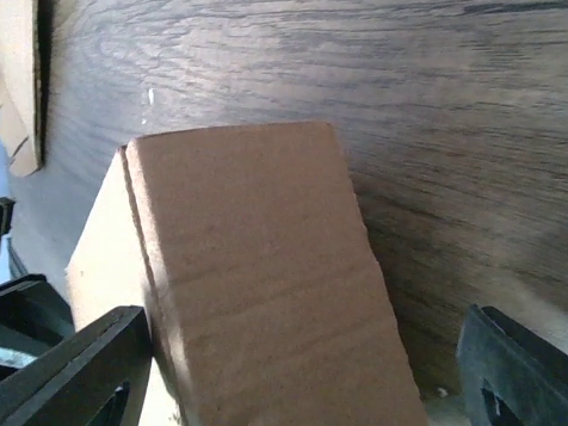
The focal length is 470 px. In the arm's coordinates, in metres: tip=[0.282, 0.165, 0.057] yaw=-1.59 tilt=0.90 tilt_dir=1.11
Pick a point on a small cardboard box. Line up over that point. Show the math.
Small cardboard box: at (229, 230)
Going straight down, the gripper lands at: (304, 333)
Error right in the image: about -0.003 m
Error up in the image: about 0.023 m
Image right, in the arm's axes = (cos(yaw), sin(yaw)) = (cos(-1.59), sin(-1.59)) = (-0.019, -1.000)
Image up, in the arm's axes = (-sin(yaw), cos(yaw)) = (1.000, -0.019)
Move = error right * image right + error up * image up = -0.003 * (-0.019, -1.000) + 0.023 * (1.000, -0.019) = (0.023, 0.003) m
Target = tip + move = (0.282, 0.165) + (0.023, 0.003) = (0.305, 0.168) m
Distance to move = sqrt(0.023^2 + 0.003^2) = 0.023 m
Lined up before the move (within 0.02 m)? 0.023 >= 0.02, so no
